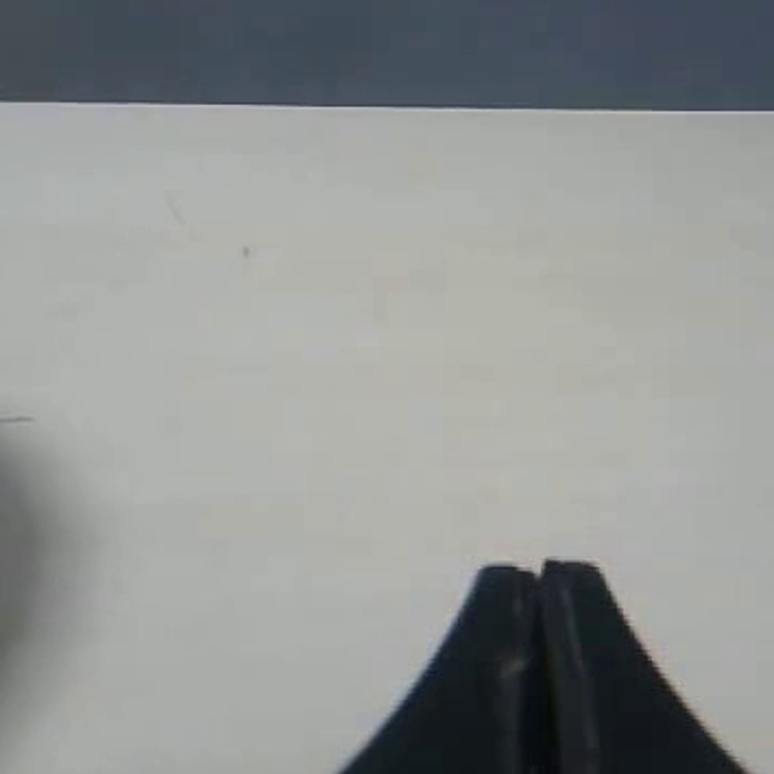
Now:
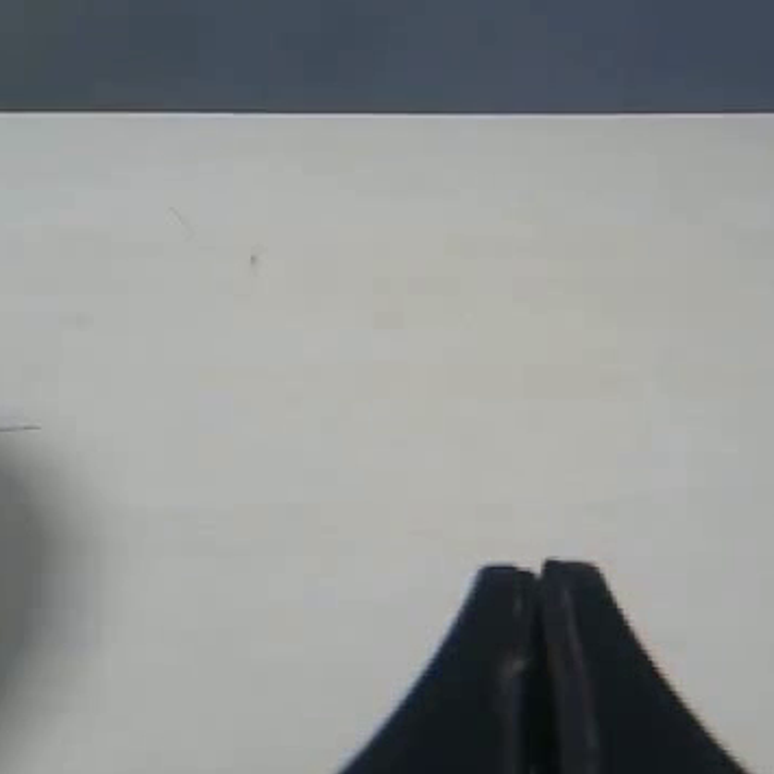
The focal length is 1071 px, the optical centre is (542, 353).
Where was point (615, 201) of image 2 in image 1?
[612, 197]
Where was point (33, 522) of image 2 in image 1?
[25, 514]
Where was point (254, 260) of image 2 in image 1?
[248, 252]
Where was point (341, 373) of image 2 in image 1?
[336, 367]
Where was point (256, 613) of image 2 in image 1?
[250, 607]
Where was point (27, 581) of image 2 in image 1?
[19, 573]
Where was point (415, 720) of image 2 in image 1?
on the gripper
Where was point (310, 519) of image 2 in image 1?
[305, 514]
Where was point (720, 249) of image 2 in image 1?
[716, 246]
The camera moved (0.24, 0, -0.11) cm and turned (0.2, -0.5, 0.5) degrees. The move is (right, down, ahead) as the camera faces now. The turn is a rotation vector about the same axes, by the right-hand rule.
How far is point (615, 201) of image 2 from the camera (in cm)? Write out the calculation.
In image 1: (612, 197)
Lens distortion: small
With the camera's turn undone = (612, 197) rotated by (-0.2, 0.5, -0.5) degrees = (620, 200)
Parallax in x = 620 − 615 = 5 px, too small to triangulate
Estimated depth ≈ 57.5 cm
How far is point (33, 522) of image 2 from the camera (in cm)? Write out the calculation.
In image 1: (25, 514)
Lens distortion: small
With the camera's turn undone = (25, 514) rotated by (-0.2, 0.5, -0.5) degrees = (38, 522)
Parallax in x = 38 − 33 = 5 px, too small to triangulate
Estimated depth ≈ 36.7 cm
